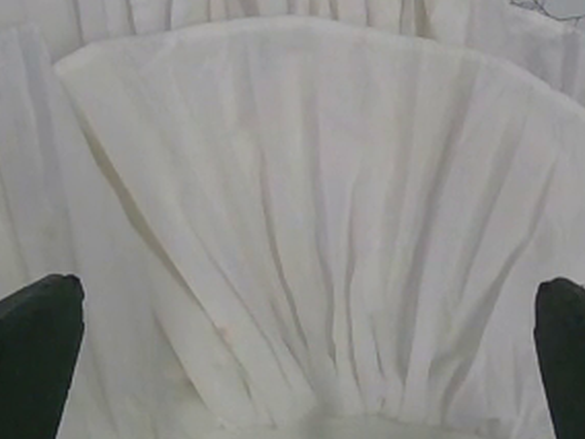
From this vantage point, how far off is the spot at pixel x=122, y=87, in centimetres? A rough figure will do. I'd say 34 cm.
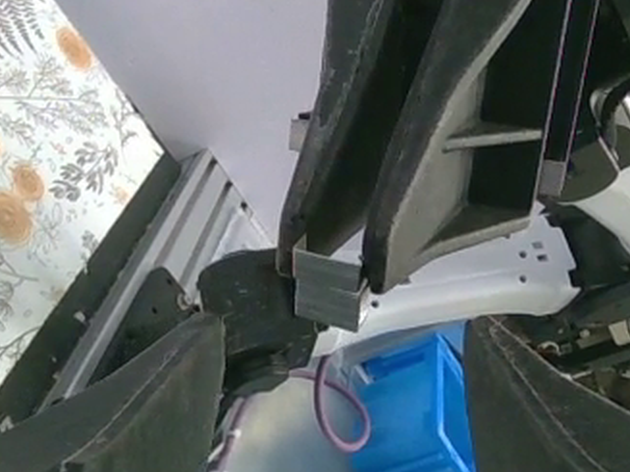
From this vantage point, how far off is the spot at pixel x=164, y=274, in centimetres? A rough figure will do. I'd say 63 cm.
